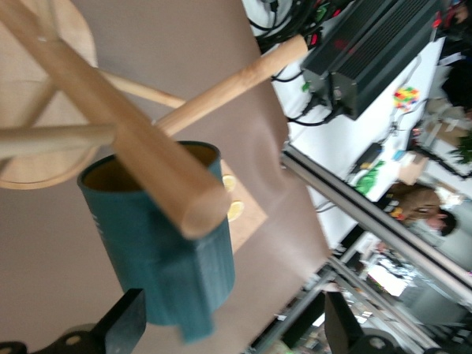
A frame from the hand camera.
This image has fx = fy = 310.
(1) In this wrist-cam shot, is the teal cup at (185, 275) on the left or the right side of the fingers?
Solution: left
